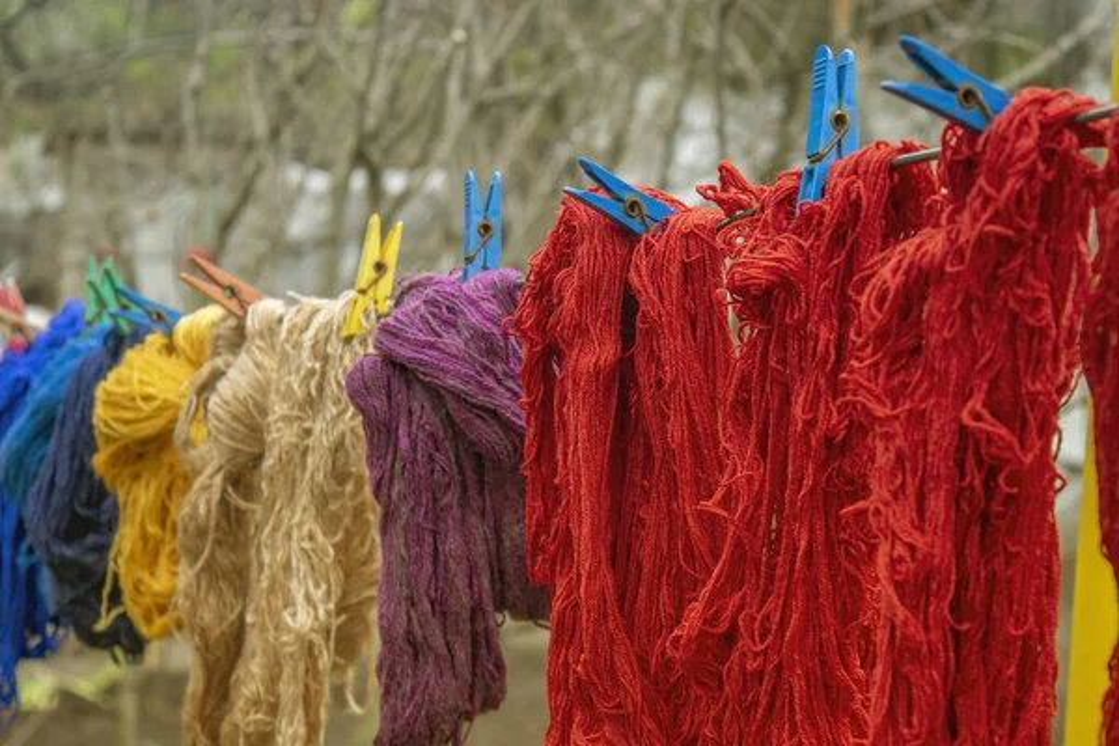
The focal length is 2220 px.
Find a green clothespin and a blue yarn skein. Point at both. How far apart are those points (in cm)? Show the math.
Green clothespin: pixel (103, 295), depth ~ 160.8 cm
Blue yarn skein: pixel (81, 511), depth ~ 157.0 cm
Offset in the image plane ~ 15.5 cm
Depth offset = 160.8 - 157.0 = 3.8 cm
Straight-line distance = sqrt(offset in the image plane**2 + depth offset**2) = sqrt(15.5**2 + 3.8**2) = 16.0 cm
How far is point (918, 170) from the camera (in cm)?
109.8
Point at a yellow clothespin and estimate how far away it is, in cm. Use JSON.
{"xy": [373, 275], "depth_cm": 140.7}
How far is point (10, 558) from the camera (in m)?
1.64
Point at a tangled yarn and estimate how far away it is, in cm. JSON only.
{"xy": [978, 431], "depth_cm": 101.0}
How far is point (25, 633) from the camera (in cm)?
165.4
